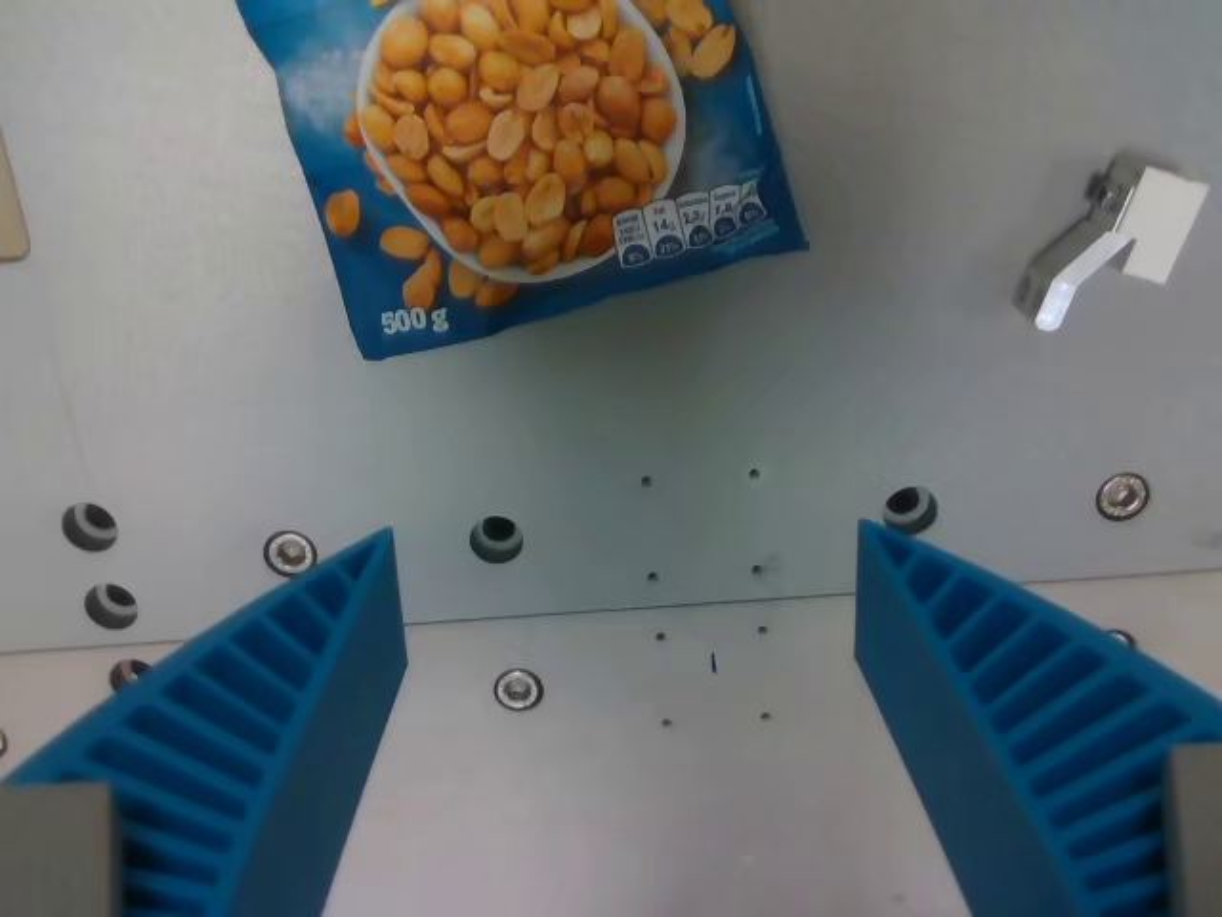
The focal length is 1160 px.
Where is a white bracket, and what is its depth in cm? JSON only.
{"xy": [1108, 239], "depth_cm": 30.3}
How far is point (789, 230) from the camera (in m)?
0.310
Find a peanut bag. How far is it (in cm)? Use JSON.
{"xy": [526, 153], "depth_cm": 29.6}
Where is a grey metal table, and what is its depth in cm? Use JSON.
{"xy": [919, 342], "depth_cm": 33.4}
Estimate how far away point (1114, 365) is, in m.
0.337
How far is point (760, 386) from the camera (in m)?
0.339
